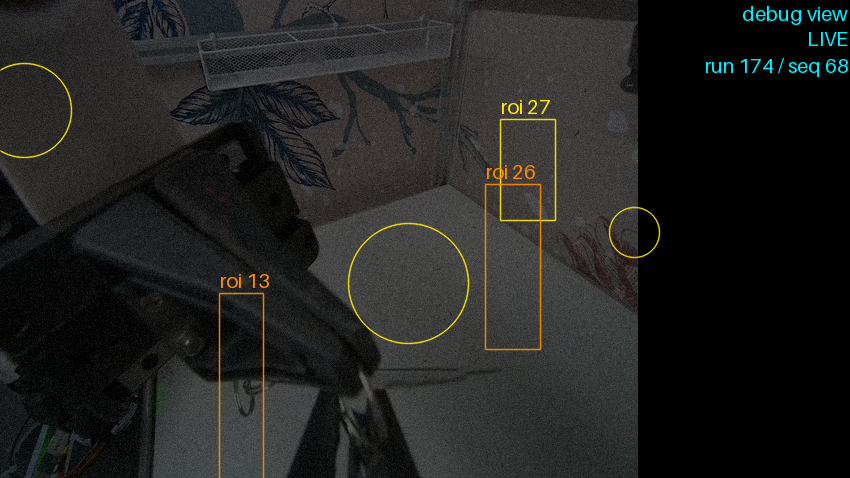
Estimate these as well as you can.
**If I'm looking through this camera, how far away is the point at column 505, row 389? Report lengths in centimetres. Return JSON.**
{"estimate_cm": 40.2}

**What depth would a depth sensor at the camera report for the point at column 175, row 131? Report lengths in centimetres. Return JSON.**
{"estimate_cm": 12.3}

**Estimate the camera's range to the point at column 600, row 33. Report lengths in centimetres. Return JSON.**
{"estimate_cm": 41.7}

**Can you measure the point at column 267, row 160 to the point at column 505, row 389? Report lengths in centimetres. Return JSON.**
{"estimate_cm": 43.8}

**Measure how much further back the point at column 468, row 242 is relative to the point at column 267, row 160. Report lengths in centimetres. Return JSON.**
{"estimate_cm": 47.8}

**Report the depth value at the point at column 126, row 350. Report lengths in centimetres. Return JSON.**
{"estimate_cm": 11.5}

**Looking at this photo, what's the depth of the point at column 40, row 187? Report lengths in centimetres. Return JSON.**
{"estimate_cm": 9.9}

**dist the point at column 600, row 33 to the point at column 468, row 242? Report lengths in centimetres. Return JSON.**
{"estimate_cm": 38.4}

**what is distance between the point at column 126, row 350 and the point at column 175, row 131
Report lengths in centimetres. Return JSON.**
{"estimate_cm": 7.5}

